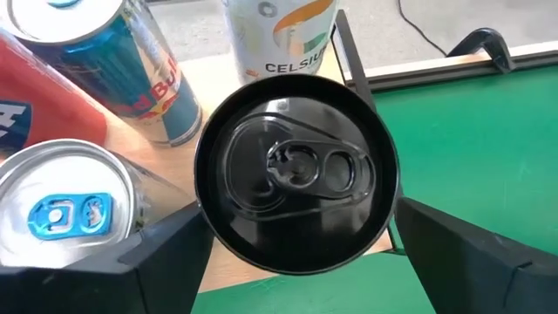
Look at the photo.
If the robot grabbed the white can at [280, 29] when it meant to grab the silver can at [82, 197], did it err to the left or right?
Right.
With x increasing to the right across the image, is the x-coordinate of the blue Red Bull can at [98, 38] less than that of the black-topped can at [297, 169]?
Yes.
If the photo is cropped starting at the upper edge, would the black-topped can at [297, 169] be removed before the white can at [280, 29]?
No.
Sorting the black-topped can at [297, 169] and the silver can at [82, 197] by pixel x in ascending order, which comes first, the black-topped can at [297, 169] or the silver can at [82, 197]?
The silver can.
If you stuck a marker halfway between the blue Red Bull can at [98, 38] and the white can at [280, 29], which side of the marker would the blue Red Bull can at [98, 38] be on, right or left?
Left.
